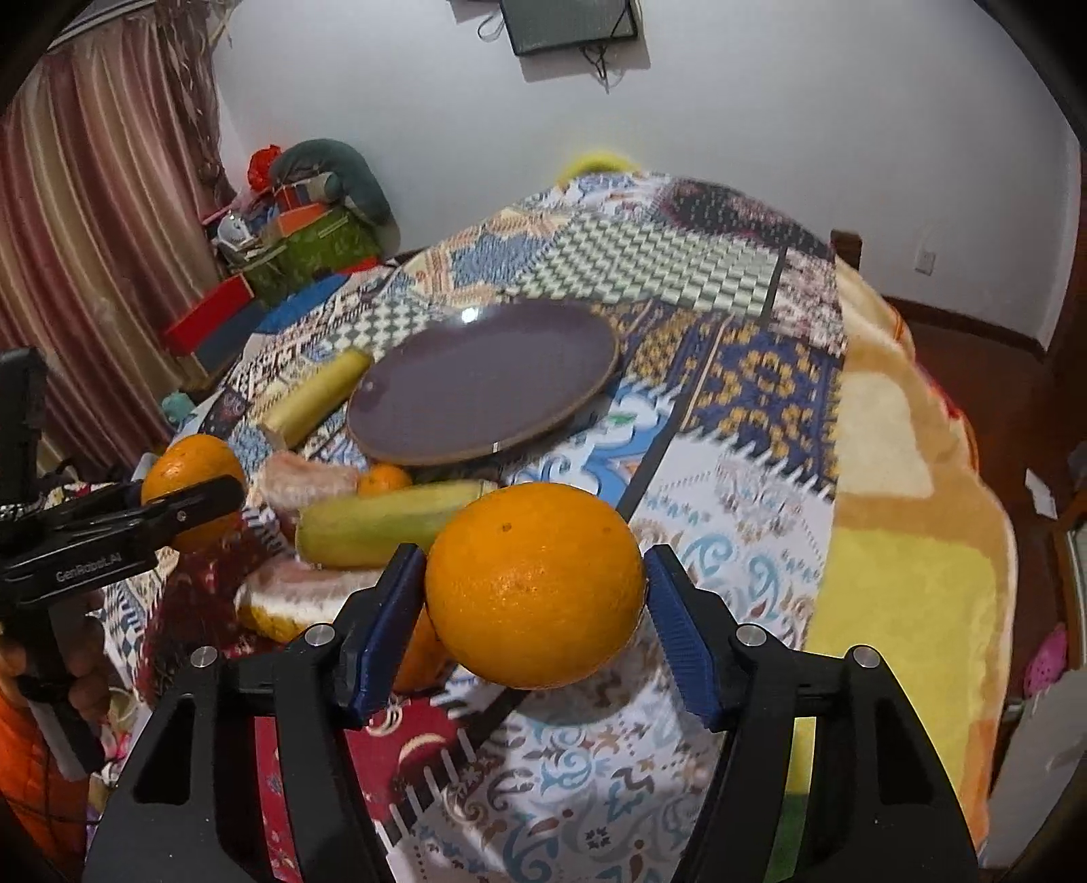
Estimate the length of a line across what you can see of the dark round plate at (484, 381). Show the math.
Actual size ≈ 19.2 cm
Edge pixels: (350, 433), (611, 328)
Size in the image = √((611 − 350)² + (433 − 328)²) = 281 px
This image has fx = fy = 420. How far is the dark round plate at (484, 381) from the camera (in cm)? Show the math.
Distance from the camera = focal length × actual size / size in the image = 420 × 19.2 / 281 = 28.7 cm
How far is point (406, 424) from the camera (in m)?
0.279
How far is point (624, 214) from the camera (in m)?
0.493
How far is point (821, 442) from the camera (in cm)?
20.7
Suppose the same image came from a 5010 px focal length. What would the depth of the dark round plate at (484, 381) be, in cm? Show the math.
Distance from the camera = focal length × actual size / size in the image = 5010 × 19.2 / 281 = 342.3 cm
